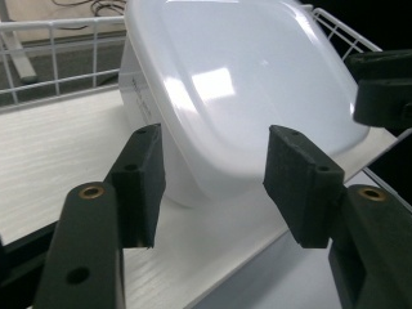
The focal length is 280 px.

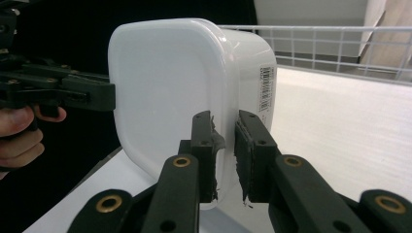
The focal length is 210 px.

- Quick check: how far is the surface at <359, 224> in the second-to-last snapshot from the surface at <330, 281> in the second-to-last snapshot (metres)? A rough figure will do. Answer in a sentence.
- It's about 0.38 m.
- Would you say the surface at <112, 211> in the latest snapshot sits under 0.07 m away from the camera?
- yes
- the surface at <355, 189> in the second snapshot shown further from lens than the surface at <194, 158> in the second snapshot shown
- yes
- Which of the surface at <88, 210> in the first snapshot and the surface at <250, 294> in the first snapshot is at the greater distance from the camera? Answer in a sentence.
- The surface at <250, 294> in the first snapshot is further.
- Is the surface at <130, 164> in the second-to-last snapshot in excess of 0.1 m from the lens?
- no
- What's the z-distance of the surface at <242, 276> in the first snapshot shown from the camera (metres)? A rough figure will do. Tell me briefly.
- Close to 0.35 m.
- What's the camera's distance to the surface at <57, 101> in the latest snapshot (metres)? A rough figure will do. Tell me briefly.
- Roughly 0.17 m from the viewpoint.
